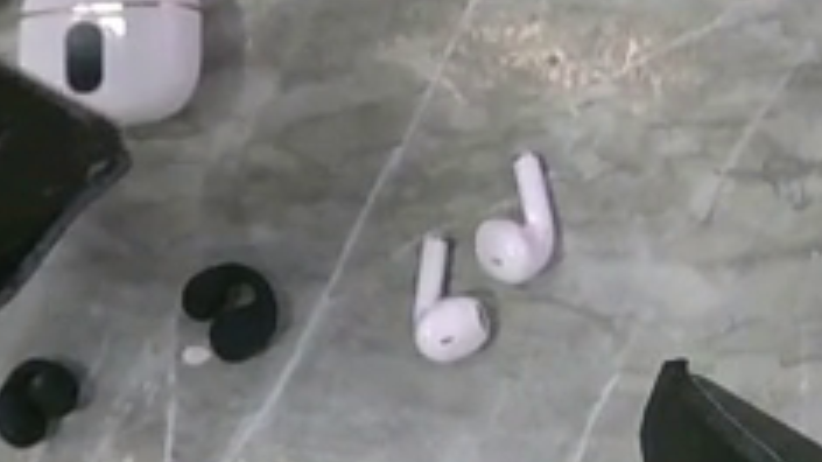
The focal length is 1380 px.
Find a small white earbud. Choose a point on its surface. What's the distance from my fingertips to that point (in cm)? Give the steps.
Where the fingertips would meet: at (249, 398), depth ~ 14.9 cm
Small white earbud: at (519, 253), depth ~ 32.6 cm
Forward = object depth - fingertip depth = 32.6 - 14.9 = 17.7 cm
Right of the fingertips ~ 5.8 cm
Down from the fingertips ~ -1.2 cm
Distance = sqrt(forward**2 + right**2 + down**2) = sqrt(17.7**2 + 5.8**2 + (-1.2)**2) = 18.7 cm
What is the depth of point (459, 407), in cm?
34.3
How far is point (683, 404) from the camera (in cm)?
13.7
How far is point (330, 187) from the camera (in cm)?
36.0
